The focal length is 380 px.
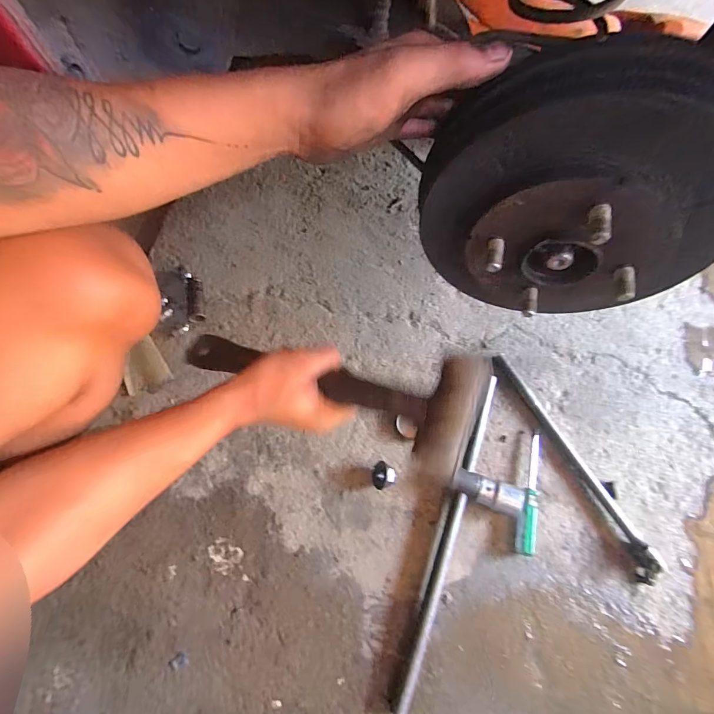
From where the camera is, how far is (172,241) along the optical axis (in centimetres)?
72.9

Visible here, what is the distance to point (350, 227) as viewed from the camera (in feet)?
2.457

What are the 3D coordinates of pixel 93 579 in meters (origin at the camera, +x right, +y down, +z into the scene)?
(-0.355, 0.299, 0.514)

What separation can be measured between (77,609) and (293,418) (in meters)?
0.448

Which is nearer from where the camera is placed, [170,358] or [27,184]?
[27,184]

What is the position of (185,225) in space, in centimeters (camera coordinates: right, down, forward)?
(-33.6, -25.7, 74.6)

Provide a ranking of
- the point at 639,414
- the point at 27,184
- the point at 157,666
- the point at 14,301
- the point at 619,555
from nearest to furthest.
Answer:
the point at 27,184 < the point at 14,301 < the point at 157,666 < the point at 619,555 < the point at 639,414

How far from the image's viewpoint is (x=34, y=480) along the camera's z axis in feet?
0.883

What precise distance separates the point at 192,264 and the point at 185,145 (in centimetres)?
53.7

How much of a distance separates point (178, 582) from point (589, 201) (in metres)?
0.628

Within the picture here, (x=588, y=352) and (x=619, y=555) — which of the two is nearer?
(x=619, y=555)

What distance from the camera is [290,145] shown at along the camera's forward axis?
0.238 meters

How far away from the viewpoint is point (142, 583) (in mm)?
516

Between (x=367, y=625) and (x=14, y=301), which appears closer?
(x=14, y=301)

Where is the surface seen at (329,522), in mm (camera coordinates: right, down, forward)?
(-40, 239, 551)

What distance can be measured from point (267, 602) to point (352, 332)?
0.417m

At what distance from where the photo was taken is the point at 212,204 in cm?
76.5

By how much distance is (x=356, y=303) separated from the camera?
0.685 m

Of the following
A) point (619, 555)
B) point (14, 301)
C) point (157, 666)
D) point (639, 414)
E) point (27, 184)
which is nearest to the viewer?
point (27, 184)

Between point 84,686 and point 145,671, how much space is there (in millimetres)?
73

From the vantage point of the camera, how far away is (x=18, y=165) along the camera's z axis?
0.196 m

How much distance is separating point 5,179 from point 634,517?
2.482 ft

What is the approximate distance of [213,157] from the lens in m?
0.229
